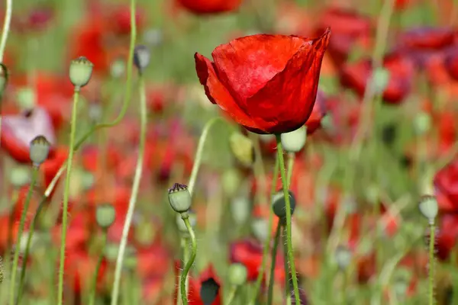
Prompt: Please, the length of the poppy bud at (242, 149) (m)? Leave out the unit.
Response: 0.021

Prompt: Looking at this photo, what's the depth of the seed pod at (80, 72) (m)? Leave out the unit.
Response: 0.629

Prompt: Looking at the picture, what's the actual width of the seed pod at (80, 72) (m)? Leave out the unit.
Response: 0.011

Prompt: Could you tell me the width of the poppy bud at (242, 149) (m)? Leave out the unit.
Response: 0.012

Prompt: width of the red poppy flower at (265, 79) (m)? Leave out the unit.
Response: 0.053

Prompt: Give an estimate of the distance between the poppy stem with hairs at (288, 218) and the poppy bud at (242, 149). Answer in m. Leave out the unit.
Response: 0.157

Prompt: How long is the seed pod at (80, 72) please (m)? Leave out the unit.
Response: 0.017

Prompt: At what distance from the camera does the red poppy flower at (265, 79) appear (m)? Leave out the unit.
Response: 0.592

